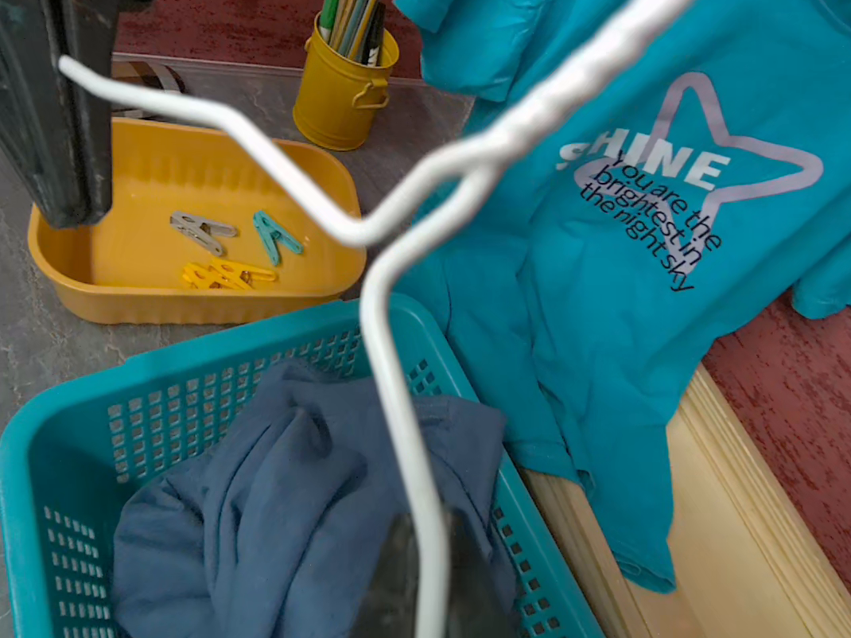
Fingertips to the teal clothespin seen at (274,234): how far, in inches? Distance is 17.4in.
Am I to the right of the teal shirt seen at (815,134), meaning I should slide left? No
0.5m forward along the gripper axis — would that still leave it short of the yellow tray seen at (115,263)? No
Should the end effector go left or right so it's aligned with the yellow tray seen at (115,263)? The yellow tray seen at (115,263)? left.
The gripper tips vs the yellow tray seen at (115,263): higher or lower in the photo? The gripper tips are lower in the photo.
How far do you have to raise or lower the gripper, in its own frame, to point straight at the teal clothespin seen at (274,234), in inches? Move the gripper 5.3in down.
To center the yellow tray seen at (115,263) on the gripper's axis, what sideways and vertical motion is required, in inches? You'd move 10.1in left and 4.9in down.
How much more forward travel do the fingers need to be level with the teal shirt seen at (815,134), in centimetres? 32.3cm.
